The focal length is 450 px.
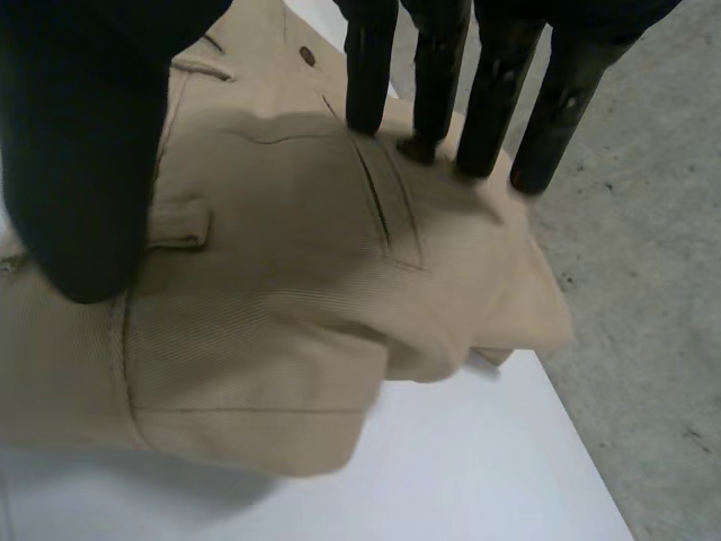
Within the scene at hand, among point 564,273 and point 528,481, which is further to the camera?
point 564,273

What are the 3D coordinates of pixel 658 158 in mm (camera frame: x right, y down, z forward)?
(337, -121, 491)

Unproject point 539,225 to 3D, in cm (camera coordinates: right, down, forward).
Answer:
(23.0, -5.1, 55.8)

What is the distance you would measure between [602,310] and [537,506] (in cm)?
24.4

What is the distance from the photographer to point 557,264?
0.546 metres

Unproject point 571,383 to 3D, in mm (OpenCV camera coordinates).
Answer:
(261, 142, 534)

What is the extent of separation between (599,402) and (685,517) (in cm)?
13.6

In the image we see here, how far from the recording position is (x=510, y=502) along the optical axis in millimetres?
360

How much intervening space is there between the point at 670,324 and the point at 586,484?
19.7 cm

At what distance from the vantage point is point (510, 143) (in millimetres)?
580

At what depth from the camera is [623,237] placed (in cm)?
50.8

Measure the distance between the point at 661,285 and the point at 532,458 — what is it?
24.6 centimetres

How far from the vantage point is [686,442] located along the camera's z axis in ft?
1.553

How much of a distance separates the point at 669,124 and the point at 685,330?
22.7cm

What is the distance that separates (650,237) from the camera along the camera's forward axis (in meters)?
0.494

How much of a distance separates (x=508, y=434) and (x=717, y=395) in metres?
0.245

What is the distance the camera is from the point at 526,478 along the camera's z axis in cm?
39.3

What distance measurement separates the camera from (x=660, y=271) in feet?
1.602

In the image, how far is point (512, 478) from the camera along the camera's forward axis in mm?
377

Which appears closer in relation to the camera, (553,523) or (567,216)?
(553,523)
